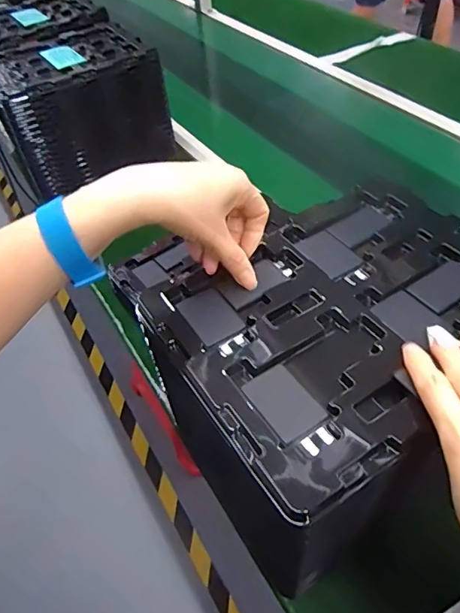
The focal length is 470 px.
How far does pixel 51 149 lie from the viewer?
871mm

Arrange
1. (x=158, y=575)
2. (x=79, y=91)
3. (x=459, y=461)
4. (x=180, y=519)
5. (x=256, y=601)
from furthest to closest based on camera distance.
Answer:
(x=180, y=519)
(x=256, y=601)
(x=158, y=575)
(x=79, y=91)
(x=459, y=461)

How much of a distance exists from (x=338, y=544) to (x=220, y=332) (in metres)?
0.252

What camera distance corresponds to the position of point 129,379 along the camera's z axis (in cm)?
149.3

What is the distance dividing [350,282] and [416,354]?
0.097m

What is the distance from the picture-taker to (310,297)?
0.374m

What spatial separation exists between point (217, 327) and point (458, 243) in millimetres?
215

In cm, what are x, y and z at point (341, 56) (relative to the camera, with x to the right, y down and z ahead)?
(28.8, -64.2, 123.7)

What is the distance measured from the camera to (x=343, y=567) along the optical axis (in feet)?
1.439

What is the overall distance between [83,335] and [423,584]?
1432 millimetres

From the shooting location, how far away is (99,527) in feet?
3.007

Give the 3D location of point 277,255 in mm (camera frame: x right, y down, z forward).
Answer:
(42, -44, 417)

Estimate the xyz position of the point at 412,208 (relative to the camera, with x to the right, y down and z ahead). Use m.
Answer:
(0.167, -0.089, 0.435)

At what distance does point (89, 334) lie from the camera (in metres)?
1.677

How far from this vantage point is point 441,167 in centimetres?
89.7

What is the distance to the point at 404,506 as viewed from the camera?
0.452 m

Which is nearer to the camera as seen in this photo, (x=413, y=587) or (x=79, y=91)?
(x=413, y=587)

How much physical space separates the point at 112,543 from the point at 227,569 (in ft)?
1.180

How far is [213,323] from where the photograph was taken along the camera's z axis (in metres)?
0.370

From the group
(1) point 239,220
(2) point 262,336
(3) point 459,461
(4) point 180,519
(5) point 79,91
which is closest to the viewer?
(3) point 459,461

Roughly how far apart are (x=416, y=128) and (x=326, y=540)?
0.824 m

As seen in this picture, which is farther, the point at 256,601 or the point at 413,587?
the point at 256,601

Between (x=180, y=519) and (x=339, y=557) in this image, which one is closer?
(x=339, y=557)
